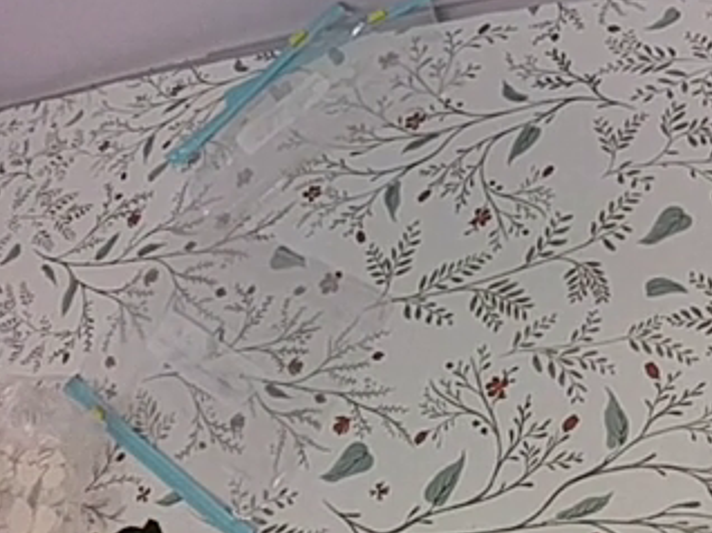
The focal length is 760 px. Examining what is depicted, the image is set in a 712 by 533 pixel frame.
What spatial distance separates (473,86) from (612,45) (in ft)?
0.339

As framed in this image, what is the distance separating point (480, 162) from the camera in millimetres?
494

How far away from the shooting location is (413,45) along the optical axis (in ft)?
1.913

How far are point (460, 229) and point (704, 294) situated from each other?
15.9 cm

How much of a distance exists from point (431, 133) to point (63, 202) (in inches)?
15.45

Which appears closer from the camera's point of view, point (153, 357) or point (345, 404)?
point (345, 404)

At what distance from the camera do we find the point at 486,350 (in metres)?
0.425

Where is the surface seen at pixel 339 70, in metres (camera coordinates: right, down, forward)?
(-0.015, -0.158, 0.609)

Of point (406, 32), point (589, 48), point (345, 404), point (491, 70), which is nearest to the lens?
point (345, 404)

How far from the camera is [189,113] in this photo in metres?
0.684

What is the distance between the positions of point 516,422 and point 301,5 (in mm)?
429

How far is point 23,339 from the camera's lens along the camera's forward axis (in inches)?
25.33

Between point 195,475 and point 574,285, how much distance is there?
0.267m

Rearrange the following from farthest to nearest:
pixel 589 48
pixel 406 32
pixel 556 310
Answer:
pixel 406 32
pixel 589 48
pixel 556 310

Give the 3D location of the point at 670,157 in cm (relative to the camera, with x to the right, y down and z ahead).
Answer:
(18.7, -6.3, 42.4)

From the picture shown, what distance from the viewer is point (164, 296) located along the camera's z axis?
0.576 meters

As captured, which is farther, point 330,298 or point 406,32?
point 406,32

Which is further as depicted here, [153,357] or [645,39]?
[153,357]

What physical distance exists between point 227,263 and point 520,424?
0.261 meters

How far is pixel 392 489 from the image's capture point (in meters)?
0.411

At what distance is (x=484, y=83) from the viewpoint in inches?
20.69

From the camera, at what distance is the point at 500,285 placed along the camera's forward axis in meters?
0.442

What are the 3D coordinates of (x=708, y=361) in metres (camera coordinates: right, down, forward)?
(0.177, 0.052, 0.358)
